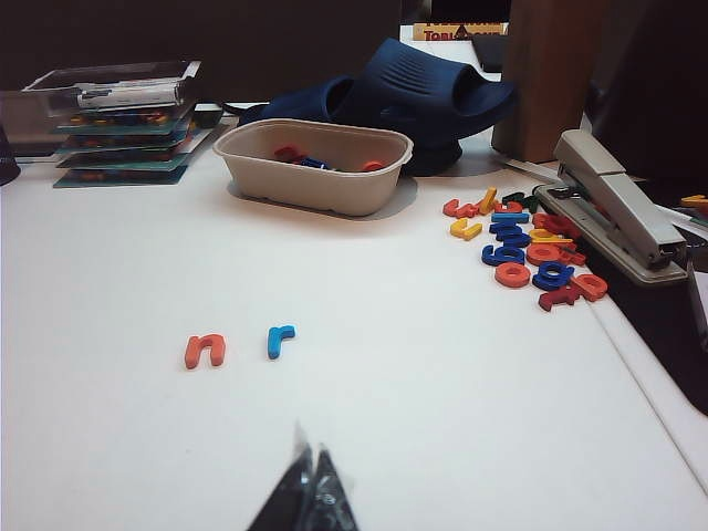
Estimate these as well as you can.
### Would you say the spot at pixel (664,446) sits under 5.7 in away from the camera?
No.

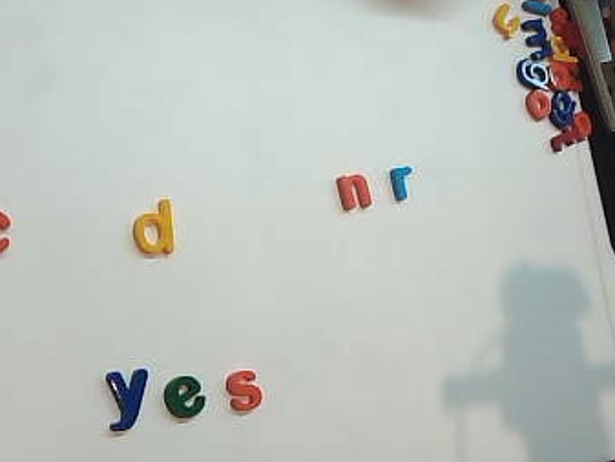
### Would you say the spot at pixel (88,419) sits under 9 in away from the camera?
No.

